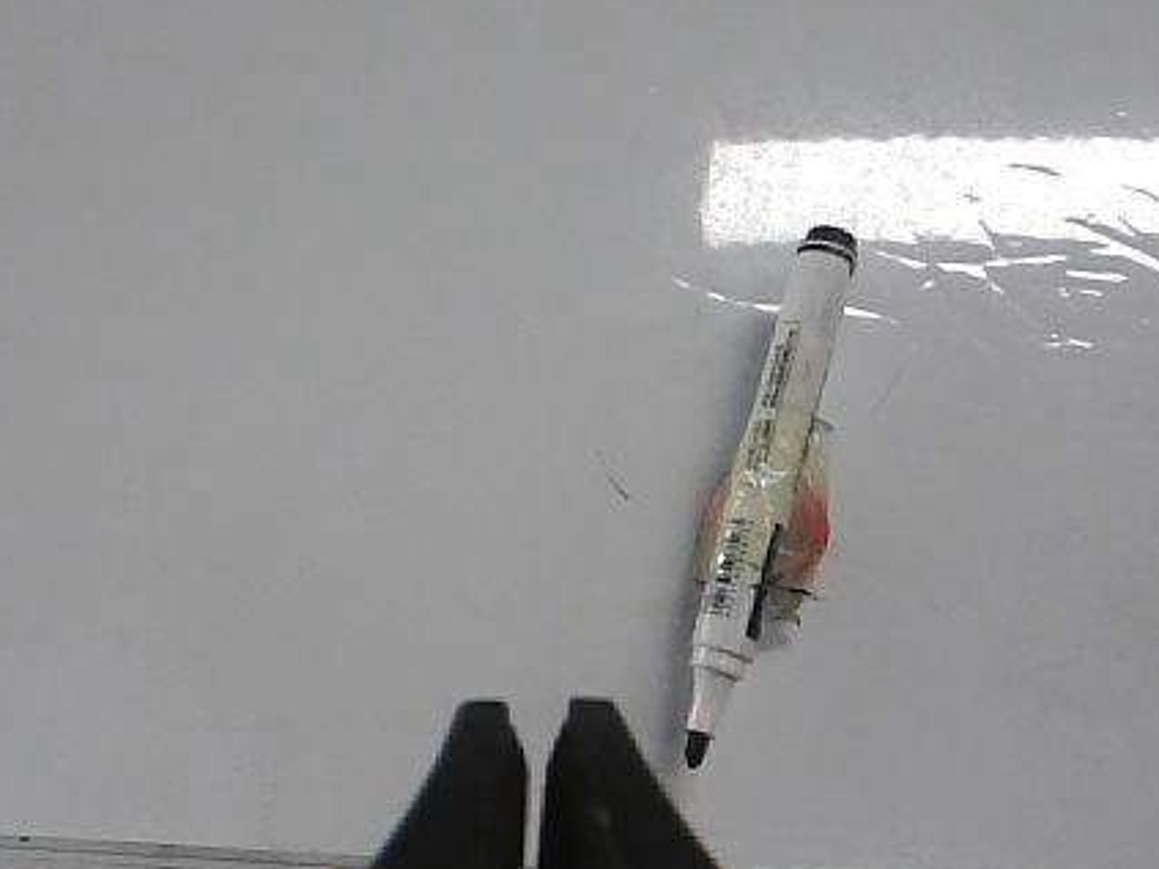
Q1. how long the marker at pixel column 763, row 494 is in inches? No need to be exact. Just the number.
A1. 5

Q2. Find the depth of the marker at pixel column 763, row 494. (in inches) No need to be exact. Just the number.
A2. 12

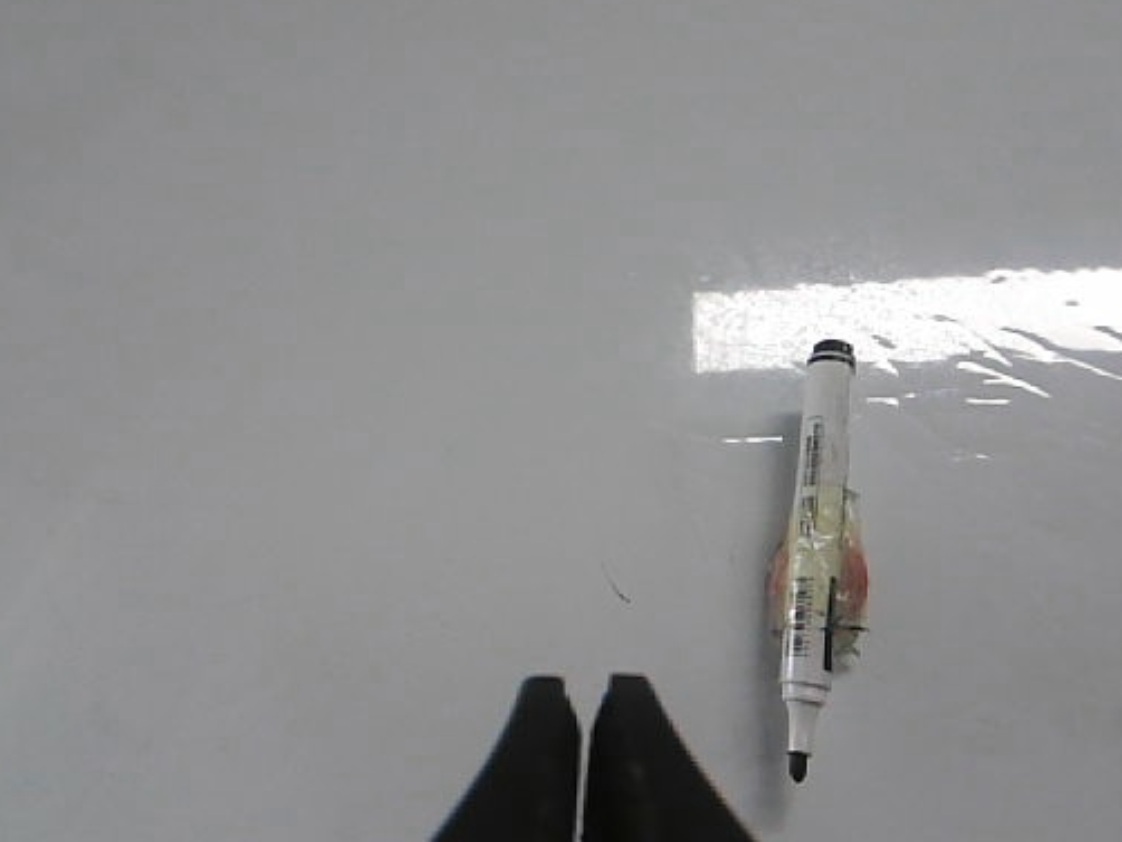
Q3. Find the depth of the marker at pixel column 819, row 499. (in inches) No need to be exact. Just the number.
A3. 13

